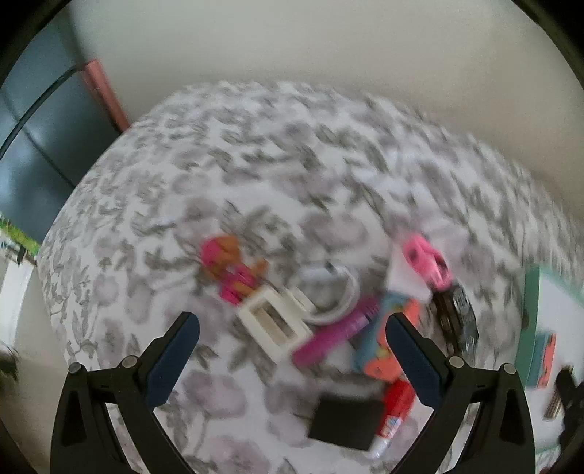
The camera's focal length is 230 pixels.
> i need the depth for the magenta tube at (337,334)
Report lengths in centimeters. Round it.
approx. 16 centimeters
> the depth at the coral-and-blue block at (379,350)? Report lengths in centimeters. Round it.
approx. 15 centimeters
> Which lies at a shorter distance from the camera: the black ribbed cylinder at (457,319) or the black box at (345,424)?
the black box
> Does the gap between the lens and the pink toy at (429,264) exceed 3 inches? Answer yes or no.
yes
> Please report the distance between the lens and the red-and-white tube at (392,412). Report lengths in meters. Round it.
approx. 0.12 meters
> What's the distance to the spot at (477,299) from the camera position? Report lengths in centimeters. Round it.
approx. 17 centimeters
